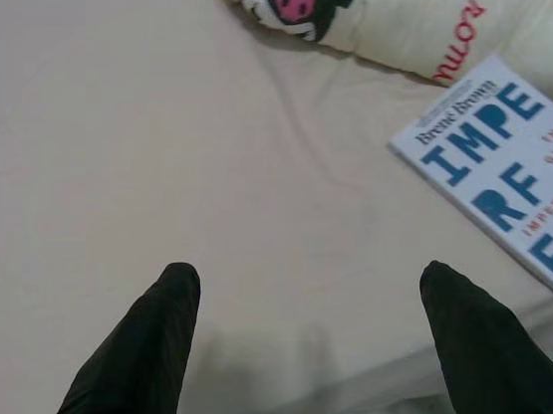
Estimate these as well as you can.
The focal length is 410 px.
How far from the camera would you say point (331, 365) is (inches)? -> About 12.0 inches from the camera.
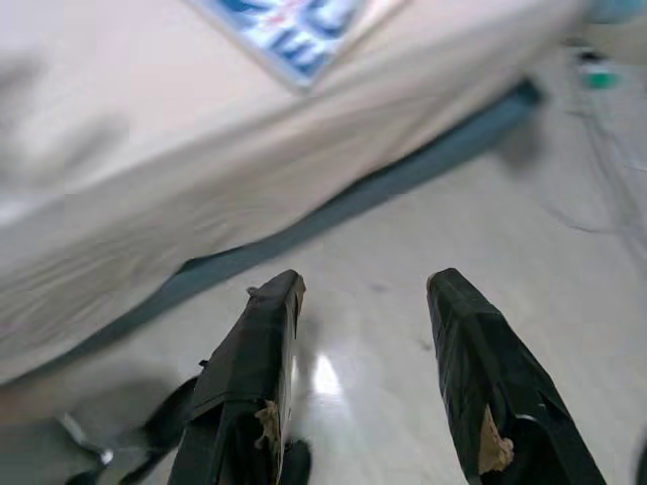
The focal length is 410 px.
How far from the camera would you say point (122, 228) is (inches)? -> About 12.3 inches from the camera.
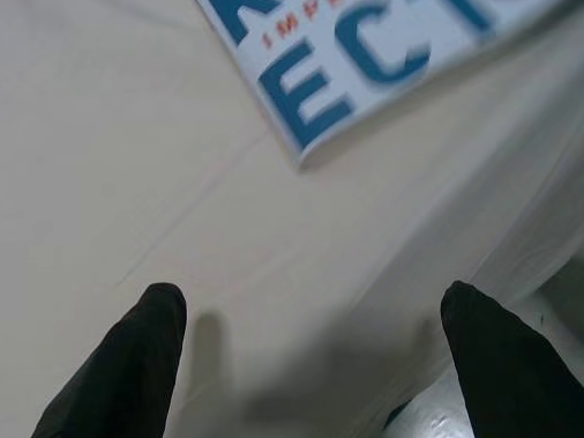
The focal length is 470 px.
How far from the camera would you say point (65, 208) is (inches)? -> About 7.0 inches from the camera.
